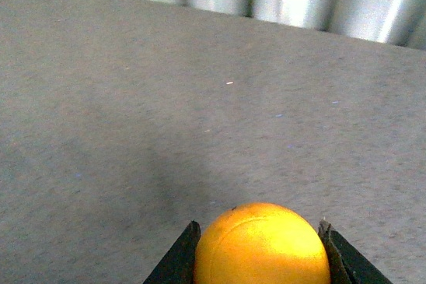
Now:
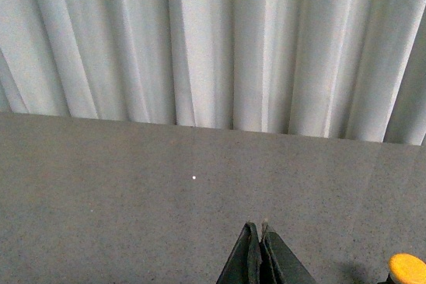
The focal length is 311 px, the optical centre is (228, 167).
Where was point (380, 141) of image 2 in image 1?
out of view
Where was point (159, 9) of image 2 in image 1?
out of view
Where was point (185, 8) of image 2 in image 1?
out of view
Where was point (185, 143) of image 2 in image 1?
[264, 52]
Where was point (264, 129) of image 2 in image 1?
[380, 38]
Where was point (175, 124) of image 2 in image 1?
[249, 16]
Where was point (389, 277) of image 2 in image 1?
out of view
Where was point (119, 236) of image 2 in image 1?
[176, 209]
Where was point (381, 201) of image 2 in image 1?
out of view
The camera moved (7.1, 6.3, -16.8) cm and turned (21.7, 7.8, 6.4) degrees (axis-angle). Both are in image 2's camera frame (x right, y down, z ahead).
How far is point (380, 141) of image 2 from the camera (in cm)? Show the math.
In image 1: out of view, so can't triangulate
Depth by eye ≈ 69.5 cm
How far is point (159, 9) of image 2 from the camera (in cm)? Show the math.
In image 1: out of view, so can't triangulate
Depth by eye ≈ 61.8 cm
